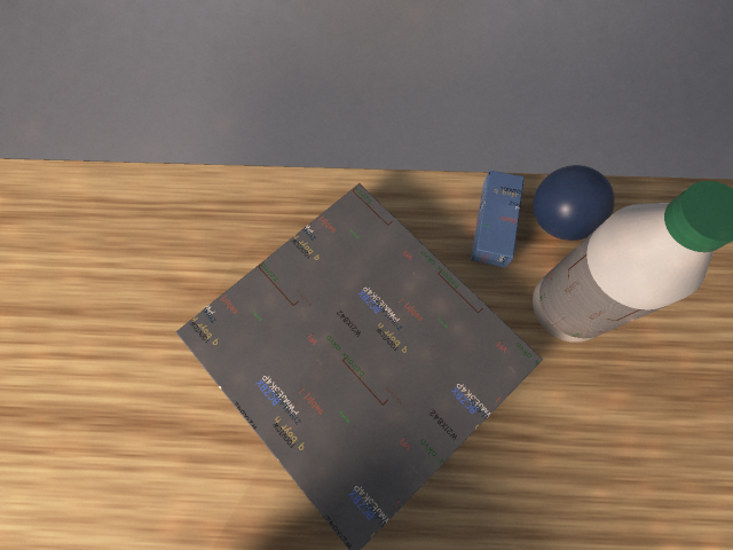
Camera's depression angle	71 degrees
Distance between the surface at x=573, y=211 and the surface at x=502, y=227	2.0 inches
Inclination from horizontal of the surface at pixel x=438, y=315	0 degrees
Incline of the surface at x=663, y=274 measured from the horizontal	64 degrees
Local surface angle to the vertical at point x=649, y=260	26 degrees
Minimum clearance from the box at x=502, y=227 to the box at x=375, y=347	1.1 inches
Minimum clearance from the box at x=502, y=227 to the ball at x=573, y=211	0.4 inches
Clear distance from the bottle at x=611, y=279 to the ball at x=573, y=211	0.6 inches
